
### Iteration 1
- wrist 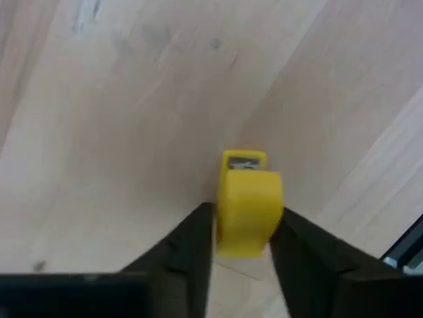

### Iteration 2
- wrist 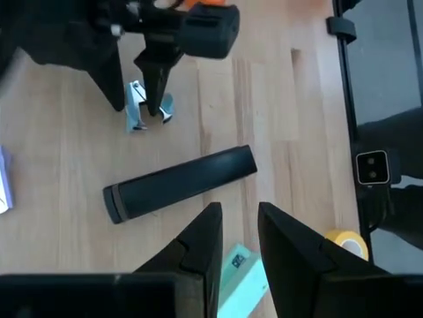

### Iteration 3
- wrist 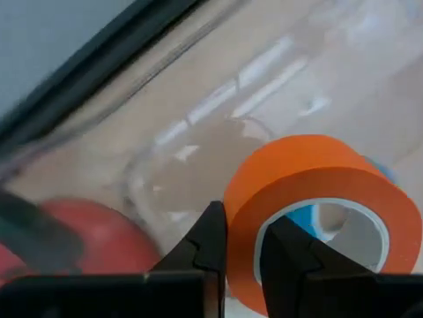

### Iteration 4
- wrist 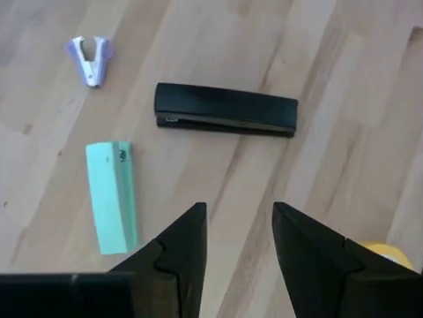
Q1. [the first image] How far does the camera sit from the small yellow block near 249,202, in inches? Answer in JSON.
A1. {"answer_in": 3.4}

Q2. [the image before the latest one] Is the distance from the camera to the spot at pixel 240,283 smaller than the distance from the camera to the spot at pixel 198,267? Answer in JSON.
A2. {"answer": false}

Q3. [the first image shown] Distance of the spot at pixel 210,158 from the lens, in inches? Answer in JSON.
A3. {"answer_in": 4.3}

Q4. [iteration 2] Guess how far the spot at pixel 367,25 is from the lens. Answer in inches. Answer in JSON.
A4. {"answer_in": 72.7}

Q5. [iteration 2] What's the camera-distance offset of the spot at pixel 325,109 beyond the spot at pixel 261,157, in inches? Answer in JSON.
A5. {"answer_in": 2.2}

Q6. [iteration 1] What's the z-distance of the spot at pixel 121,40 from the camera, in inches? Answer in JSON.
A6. {"answer_in": 3.6}

